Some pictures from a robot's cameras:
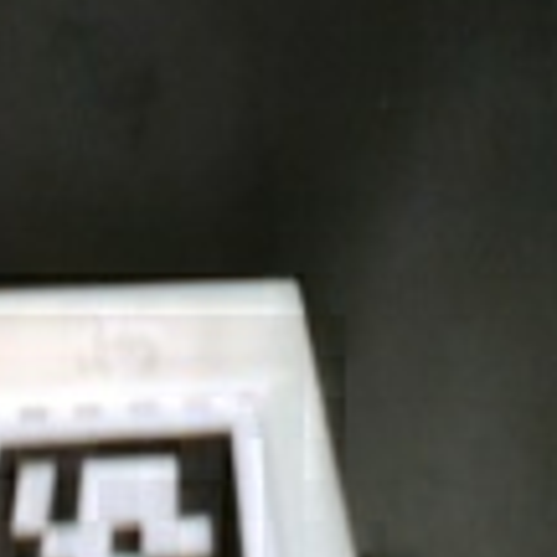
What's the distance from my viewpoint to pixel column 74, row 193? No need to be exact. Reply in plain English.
The photo places pixel column 74, row 193 at a depth of 4 inches.

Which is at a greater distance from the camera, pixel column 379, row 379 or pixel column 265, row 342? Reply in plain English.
Of the two, pixel column 379, row 379 and pixel column 265, row 342, the farther is pixel column 379, row 379.

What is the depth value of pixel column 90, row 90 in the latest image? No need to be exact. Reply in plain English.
Relative to the camera, pixel column 90, row 90 in the latest image sits at a depth of 4 inches.

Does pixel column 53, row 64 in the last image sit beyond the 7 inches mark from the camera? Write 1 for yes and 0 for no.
0

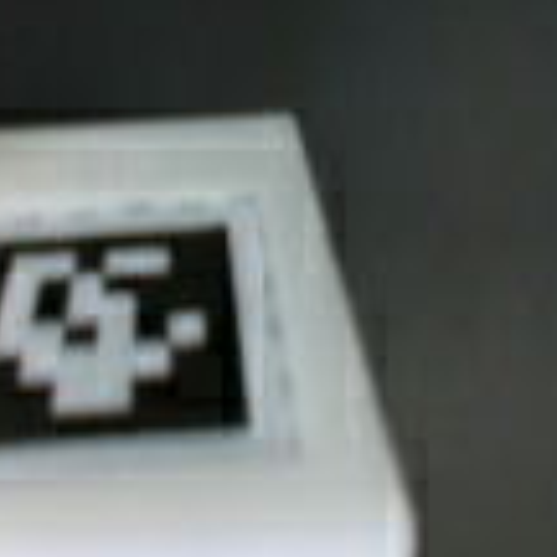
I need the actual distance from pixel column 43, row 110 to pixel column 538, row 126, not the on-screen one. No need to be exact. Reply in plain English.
The distance separating pixel column 43, row 110 and pixel column 538, row 126 is roughly 3 inches.

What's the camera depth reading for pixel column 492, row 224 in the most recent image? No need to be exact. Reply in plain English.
The distance between the camera and pixel column 492, row 224 in the most recent image comes out to 6 inches.

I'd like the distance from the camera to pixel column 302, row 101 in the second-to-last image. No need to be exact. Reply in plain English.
Pixel column 302, row 101 in the second-to-last image has a depth from the camera of 4 inches.

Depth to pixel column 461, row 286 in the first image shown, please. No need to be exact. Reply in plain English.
Measured from the camera, pixel column 461, row 286 in the first image shown is 4 inches away.

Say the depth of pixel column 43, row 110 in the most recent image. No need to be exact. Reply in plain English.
The camera sees pixel column 43, row 110 in the most recent image at a depth of 5 inches.

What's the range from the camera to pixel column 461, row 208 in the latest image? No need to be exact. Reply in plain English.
Seen from the camera, pixel column 461, row 208 in the latest image lies at a depth of 6 inches.

